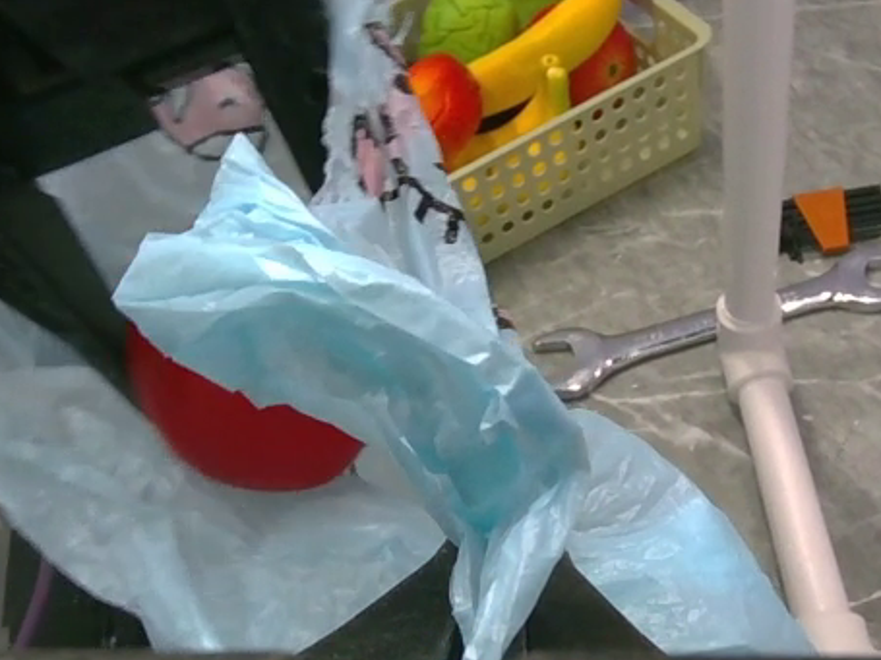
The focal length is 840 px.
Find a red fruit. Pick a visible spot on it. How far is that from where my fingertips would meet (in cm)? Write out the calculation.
Where the fingertips would meet: pixel (511, 516), depth ~ 14.9 cm
Red fruit: pixel (440, 76), depth ~ 49.3 cm
Ahead = object depth - fingertip depth = 49.3 - 14.9 = 34.4 cm
Right of the fingertips ~ -5.5 cm
Down from the fingertips ~ -21.5 cm
Straight-line distance = sqrt(ahead**2 + right**2 + down**2) = sqrt(34.4**2 + (-5.5)**2 + (-21.5)**2) = 40.9 cm
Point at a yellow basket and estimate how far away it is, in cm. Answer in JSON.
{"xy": [628, 132], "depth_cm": 52.6}
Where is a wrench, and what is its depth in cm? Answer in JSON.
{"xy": [839, 289], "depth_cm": 48.1}
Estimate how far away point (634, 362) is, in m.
0.484
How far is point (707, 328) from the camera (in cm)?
48.6
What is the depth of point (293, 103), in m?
0.194
